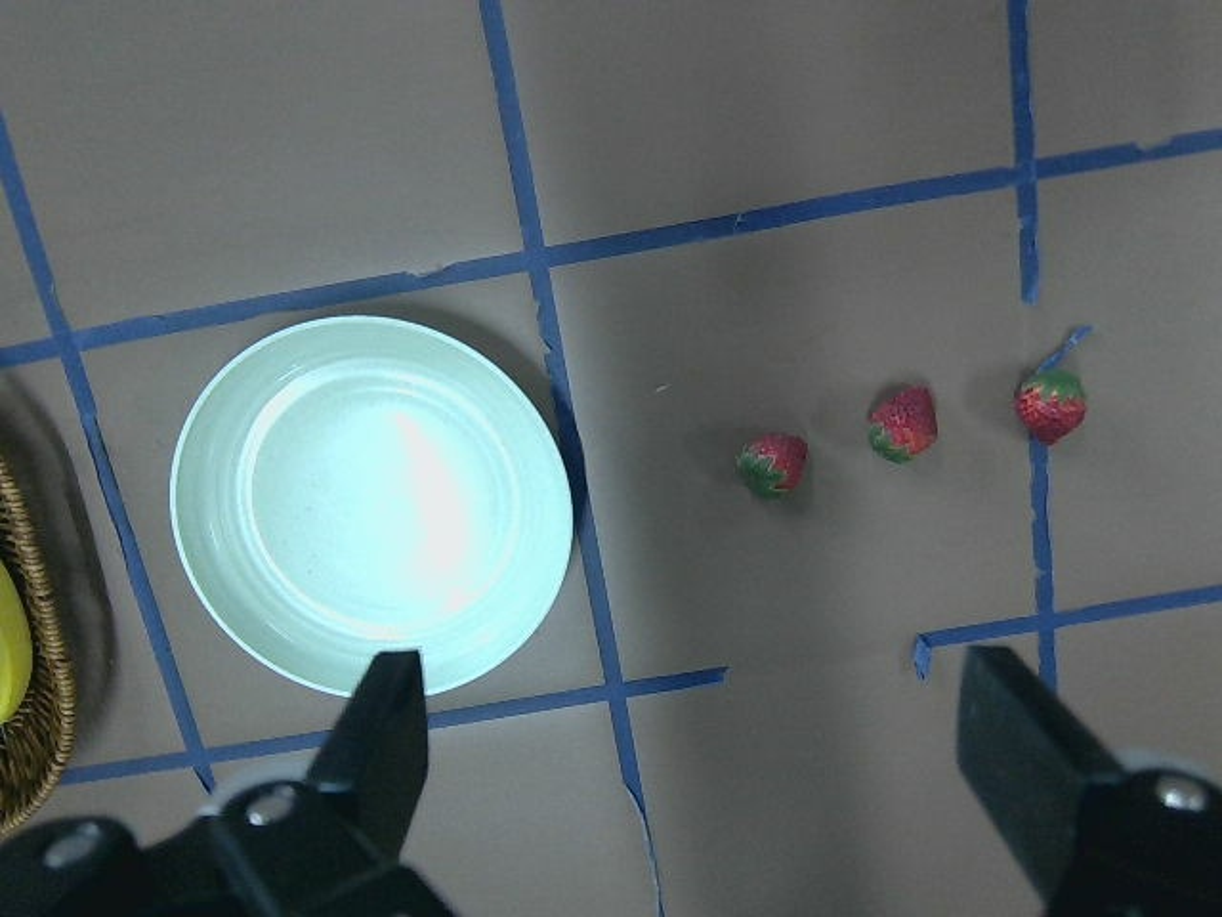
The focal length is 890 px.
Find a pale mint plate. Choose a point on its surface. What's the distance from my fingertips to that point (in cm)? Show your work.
Where the fingertips would meet: at (690, 671), depth: about 15.9 cm
Pale mint plate: at (371, 486), depth: about 45.6 cm
Forward = object depth - fingertip depth = 45.6 - 15.9 = 29.7 cm
Right of the fingertips: about -14.1 cm
Down from the fingertips: about -2.2 cm
Total distance = sqrt(forward^2 + right^2 + down^2) = sqrt(29.7^2 + (-14.1)^2 + (-2.2)^2) = 33.0 cm
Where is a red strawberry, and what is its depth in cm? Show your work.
Position in the image: (1051, 402)
Edge pixels: (1033, 375), (1070, 431)
Size in pixels = sqrt((1070 - 1033)^2 + (431 - 375)^2) = 67 px
True size: about 3.2 cm
Distance = focal length * true size / size in pixels = 890 * 3.2 / 67 = 42.5 cm
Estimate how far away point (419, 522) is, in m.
0.461
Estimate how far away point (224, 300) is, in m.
0.435
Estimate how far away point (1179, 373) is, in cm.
45.4
